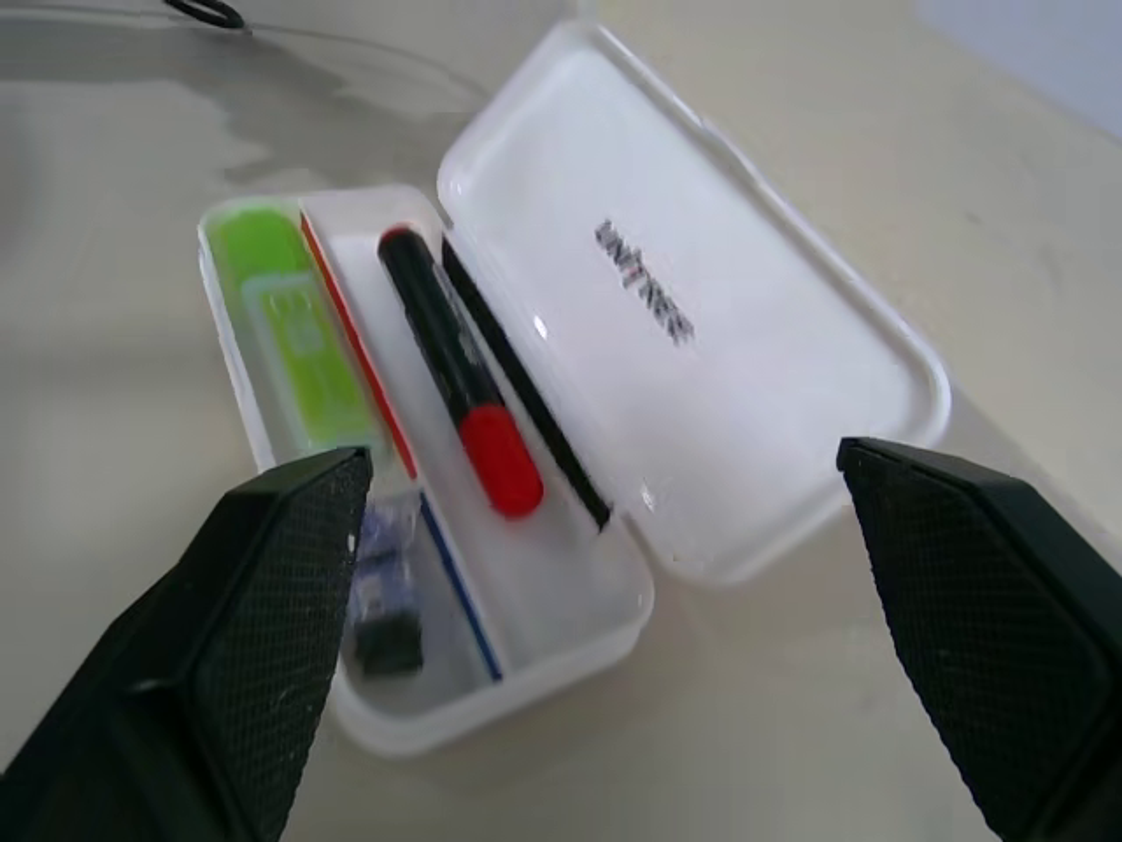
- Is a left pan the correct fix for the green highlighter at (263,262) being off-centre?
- yes
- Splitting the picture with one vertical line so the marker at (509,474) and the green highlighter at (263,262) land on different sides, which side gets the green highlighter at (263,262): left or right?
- left
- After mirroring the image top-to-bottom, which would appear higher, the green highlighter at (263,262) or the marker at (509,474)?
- the marker
